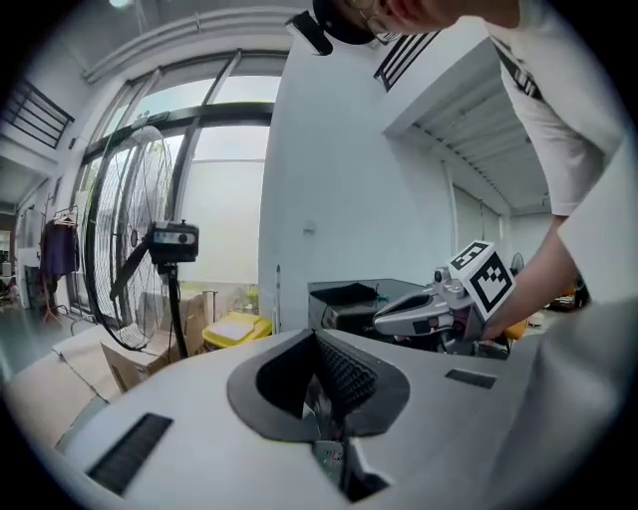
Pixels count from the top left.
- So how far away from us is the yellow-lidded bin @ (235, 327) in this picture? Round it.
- approx. 0.8 m
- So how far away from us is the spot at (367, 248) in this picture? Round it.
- approx. 1.2 m
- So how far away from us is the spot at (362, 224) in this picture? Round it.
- approx. 1.2 m
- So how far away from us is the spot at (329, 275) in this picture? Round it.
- approx. 1.2 m
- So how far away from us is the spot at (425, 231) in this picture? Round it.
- approx. 1.4 m
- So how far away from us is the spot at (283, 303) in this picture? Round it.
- approx. 1.1 m
